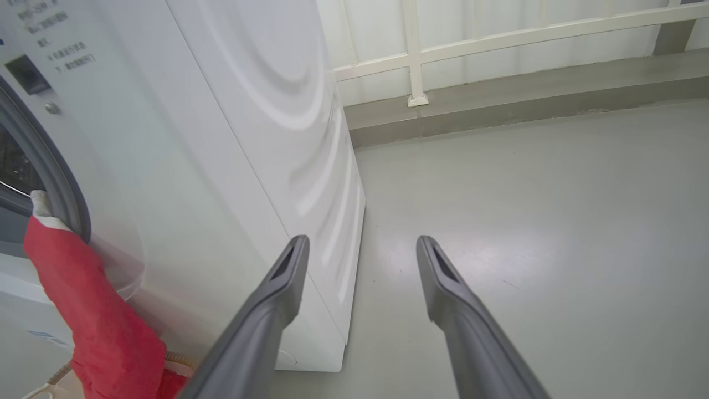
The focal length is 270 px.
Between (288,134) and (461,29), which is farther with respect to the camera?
(461,29)

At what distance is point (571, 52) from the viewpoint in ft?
3.161

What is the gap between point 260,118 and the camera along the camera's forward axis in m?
0.255

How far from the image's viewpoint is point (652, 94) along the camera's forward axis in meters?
0.802

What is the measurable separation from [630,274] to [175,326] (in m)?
0.696

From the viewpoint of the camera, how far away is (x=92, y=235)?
277 millimetres

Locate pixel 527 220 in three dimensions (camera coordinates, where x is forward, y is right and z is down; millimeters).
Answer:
(579, 376, 47)

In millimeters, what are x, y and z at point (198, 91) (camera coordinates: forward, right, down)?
(183, -106, -73)

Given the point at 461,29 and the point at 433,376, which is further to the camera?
the point at 461,29

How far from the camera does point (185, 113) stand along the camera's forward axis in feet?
0.564

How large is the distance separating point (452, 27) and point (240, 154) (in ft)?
3.329

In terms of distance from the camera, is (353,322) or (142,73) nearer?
(142,73)

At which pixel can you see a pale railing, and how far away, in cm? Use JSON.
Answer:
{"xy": [412, 56], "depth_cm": 91.5}

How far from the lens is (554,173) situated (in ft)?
2.197

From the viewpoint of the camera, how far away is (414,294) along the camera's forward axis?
50.5 centimetres

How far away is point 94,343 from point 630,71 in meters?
1.452

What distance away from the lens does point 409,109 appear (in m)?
1.001
